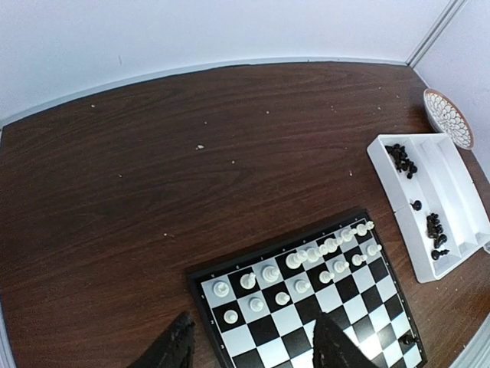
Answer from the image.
Distance from the fingertips to the tiny white plastic chessmen seen at (222, 289): twenty centimetres.
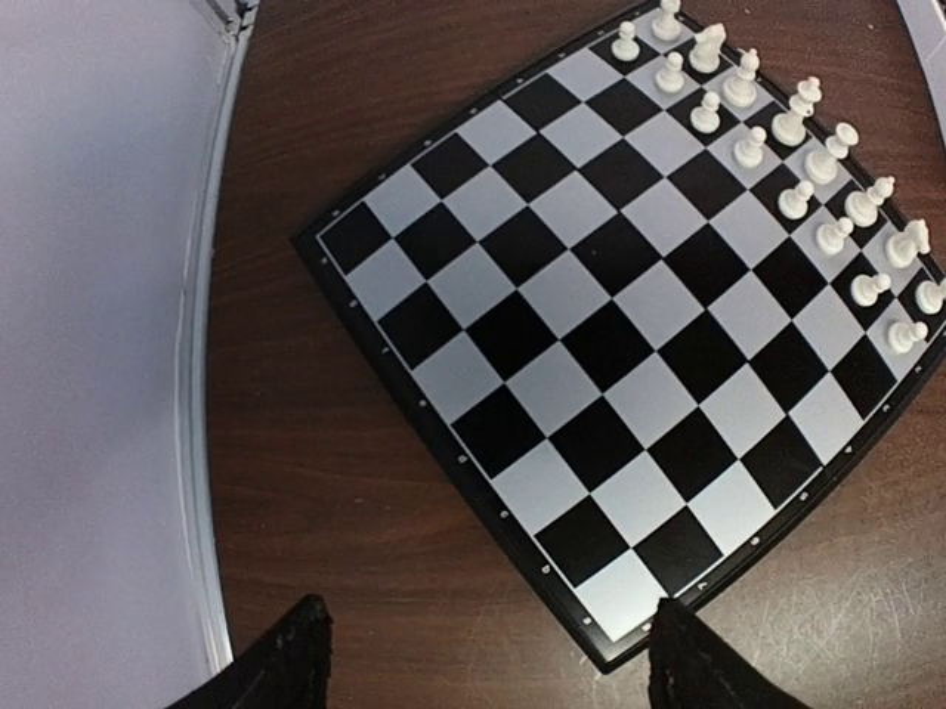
Distance from the fingertips to the tiny white plastic chessmen seen at (822, 161): twenty-six centimetres.
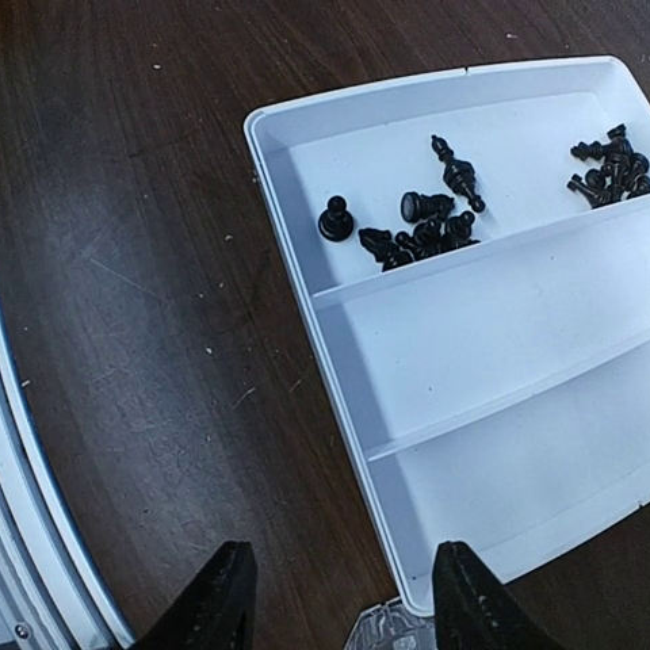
Distance from the fingertips to the white rectangular divided plastic tray seen at (530, 379): nineteen centimetres.
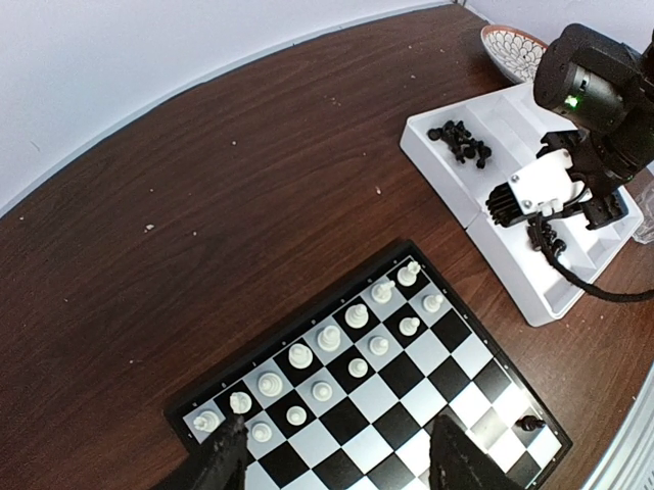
Distance from the fingertips to the tiny white plastic chessmen seen at (407, 275): twenty-three centimetres.
